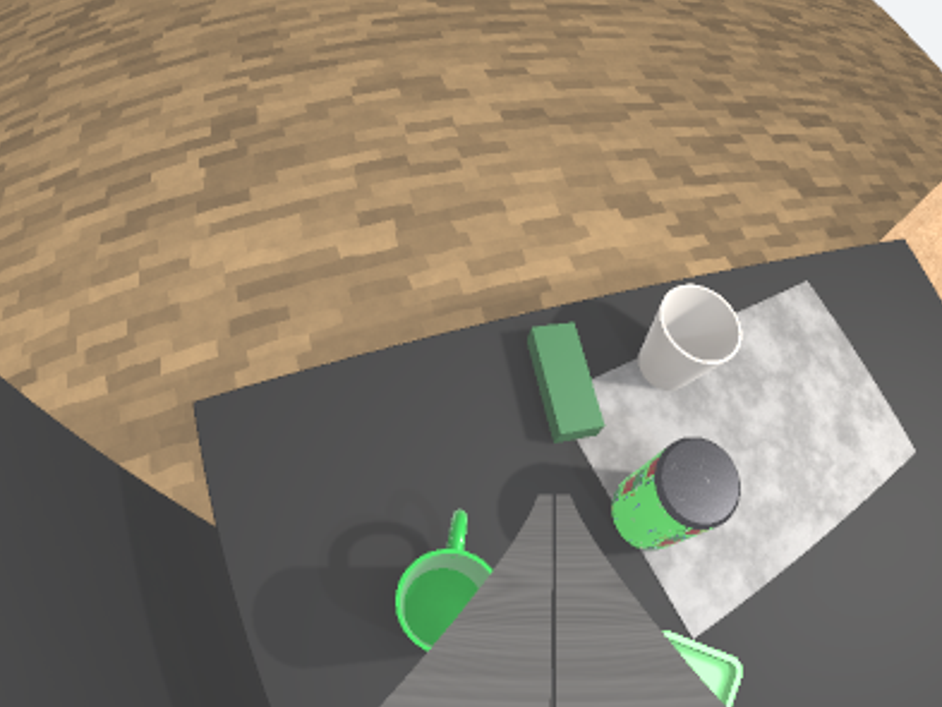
Query: I'm trying to aim at the mug located at (439, 588) — tell me the sideways and up/down shift.
Result: 95mm left and 200mm down
Query: Is point (327, 576) right of the gripper or left of it?
Result: left
Query: How far in front of the tool tip does the mug located at (439, 588) sit along the tool axis, ignoring sideways offset?
Result: around 274mm
Query: how far left-right is the block located at (564, 382) relative to the hand
Result: 8mm right
Query: Given the gripper's current pointing direction, how far ahead of the fingertips is the block located at (564, 382)?
Result: around 387mm
Query: From the hand camera, give point (435, 633)'s vertical offset from the gripper centerline.
Result: 230mm down
